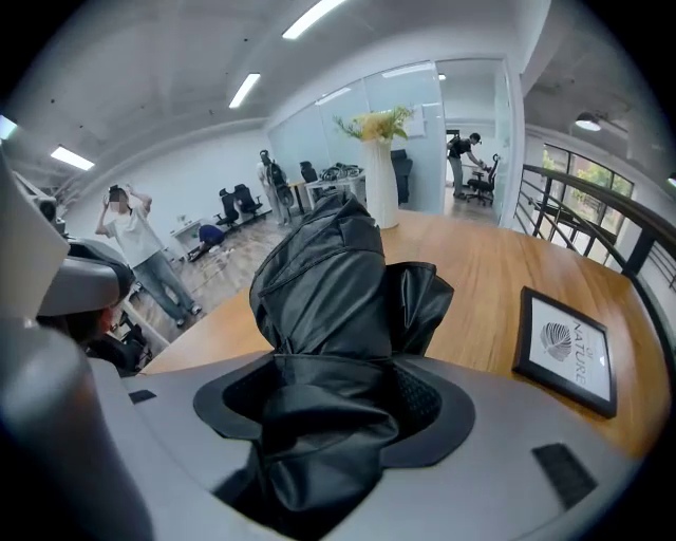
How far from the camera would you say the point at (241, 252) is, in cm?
Looks like 255.5 centimetres.
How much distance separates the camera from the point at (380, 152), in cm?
Close to 33.5 centimetres.
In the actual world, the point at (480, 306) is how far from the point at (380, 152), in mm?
394 millimetres
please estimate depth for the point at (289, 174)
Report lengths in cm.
375.2 centimetres or so.
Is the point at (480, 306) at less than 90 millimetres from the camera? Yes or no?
no
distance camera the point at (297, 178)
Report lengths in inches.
144.0 inches or so.
